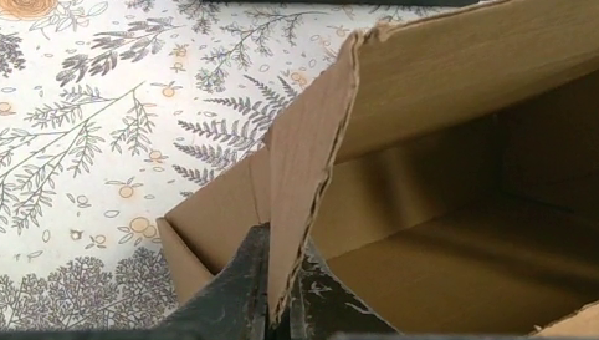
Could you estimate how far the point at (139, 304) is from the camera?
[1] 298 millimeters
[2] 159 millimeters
[1]
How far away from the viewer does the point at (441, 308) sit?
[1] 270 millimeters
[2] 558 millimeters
[1]
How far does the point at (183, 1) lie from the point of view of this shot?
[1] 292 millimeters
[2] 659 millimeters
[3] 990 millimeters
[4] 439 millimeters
[4]
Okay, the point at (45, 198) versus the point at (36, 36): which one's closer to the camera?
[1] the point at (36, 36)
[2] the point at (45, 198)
[2]
